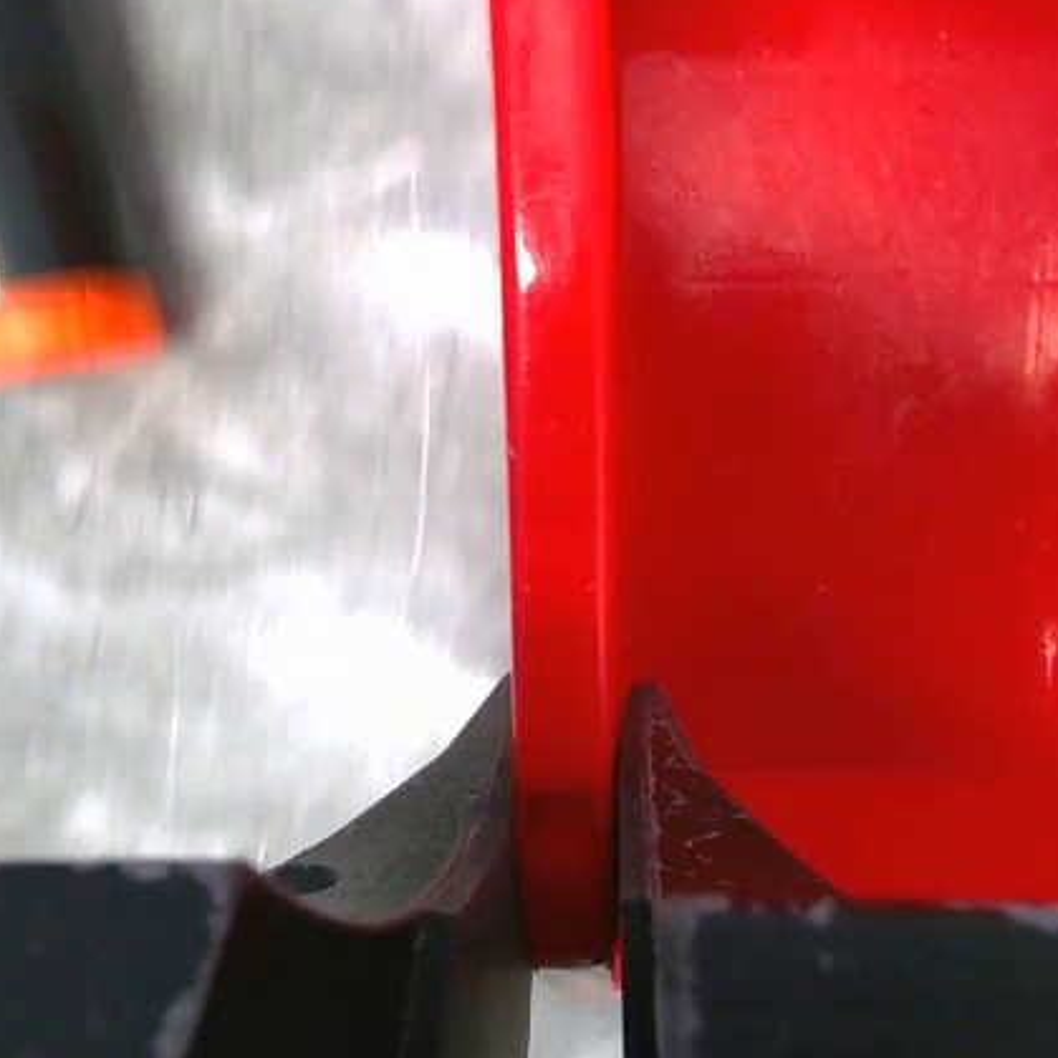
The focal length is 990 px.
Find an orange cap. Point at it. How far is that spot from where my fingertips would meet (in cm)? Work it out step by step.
Where the fingertips would meet: pixel (588, 699), depth ≈ 14.9 cm
Orange cap: pixel (51, 324), depth ≈ 14.0 cm
Forward = object depth − fingertip depth = 14.0 − 14.9 = -0.9 cm
Right of the fingertips ≈ -7.7 cm
Down from the fingertips ≈ -5.5 cm
Distance = √(forward² + right² + down²) = √((-0.9)² + (-7.7)² + (-5.5)²) = 9.5 cm
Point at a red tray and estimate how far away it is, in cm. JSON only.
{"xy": [975, 316], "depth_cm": 16.4}
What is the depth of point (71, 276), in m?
0.141
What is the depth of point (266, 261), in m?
0.166
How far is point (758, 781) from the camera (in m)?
0.180
